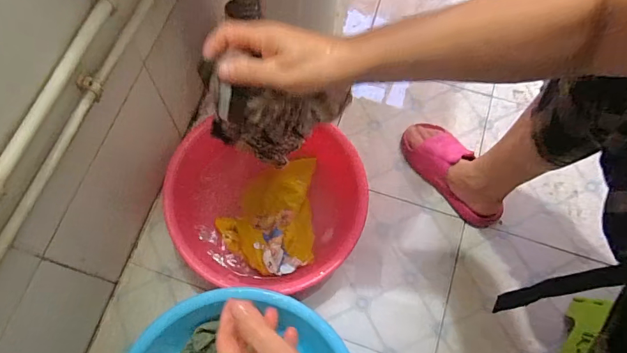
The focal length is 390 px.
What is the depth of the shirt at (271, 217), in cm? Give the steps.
Endpoints: (269, 167), (269, 276)
Real size ≈ 20.8 cm
Size in pixels = 276 − 167 = 109 px
Depth = focal length × real size ÷ size in pixels = 390 × 20.8 ÷ 109 = 74.4 cm
